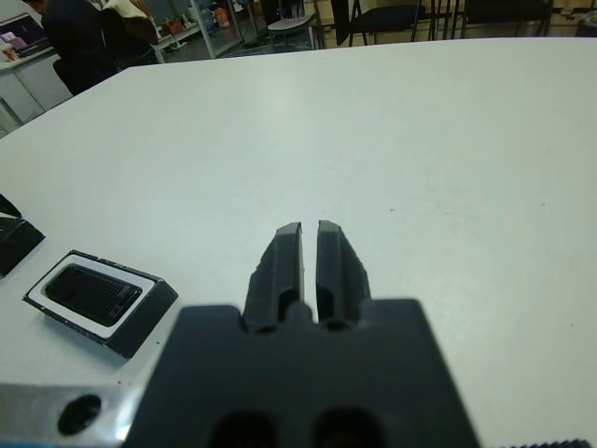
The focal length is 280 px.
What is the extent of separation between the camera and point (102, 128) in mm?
506

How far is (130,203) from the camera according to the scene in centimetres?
31.1

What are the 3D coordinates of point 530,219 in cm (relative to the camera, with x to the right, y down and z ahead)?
(15.8, -1.4, 19.6)

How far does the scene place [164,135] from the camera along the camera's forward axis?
42.2 cm

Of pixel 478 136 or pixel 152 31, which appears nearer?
pixel 478 136

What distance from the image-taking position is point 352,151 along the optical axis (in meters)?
0.297

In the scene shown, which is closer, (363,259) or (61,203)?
(363,259)

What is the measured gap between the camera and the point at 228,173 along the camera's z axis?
31.6 centimetres

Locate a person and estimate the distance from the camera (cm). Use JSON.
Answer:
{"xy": [80, 36], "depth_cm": 184.1}

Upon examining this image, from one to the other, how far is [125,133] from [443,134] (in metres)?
0.487

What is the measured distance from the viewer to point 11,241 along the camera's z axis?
0.269 meters

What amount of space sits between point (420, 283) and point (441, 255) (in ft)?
0.094

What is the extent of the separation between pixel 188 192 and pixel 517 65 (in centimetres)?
45.4

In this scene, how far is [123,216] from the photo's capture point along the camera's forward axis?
0.297 meters

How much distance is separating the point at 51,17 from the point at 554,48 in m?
2.651

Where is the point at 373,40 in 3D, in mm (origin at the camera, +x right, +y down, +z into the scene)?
(629, -1910, 2646)

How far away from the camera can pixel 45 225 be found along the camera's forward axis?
316mm

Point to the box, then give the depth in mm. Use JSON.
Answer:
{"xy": [97, 299], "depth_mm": 191}

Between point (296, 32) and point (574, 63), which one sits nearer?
point (574, 63)
